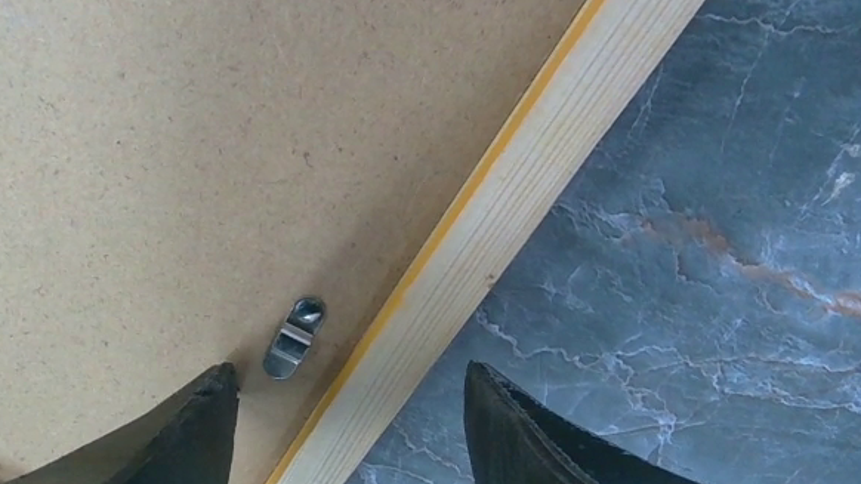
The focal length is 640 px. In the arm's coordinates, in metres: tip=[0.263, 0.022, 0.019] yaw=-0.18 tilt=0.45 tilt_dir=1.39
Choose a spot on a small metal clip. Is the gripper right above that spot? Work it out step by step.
Small metal clip: at (286, 354)
Where the gripper would land: (349, 375)
Error right in the picture ≈ -0.016 m
Error up in the picture ≈ 0.002 m
Picture right, in the arm's axes = (cos(yaw), sin(yaw)) = (cos(-0.18), sin(-0.18)) = (0.984, -0.179)
Picture up, in the arm's axes = (-sin(yaw), cos(yaw)) = (0.179, 0.984)
Move = error right · picture right + error up · picture up = -0.016 · (0.984, -0.179) + 0.002 · (0.179, 0.984) = (-0.015, 0.005) m
Target = tip + move = (0.263, 0.022) + (-0.015, 0.005) = (0.248, 0.027) m
Length of the move = √((-0.015)² + 0.005²) = 0.016 m
Lined up (within 0.02 m)? 0.016 < 0.02, so yes
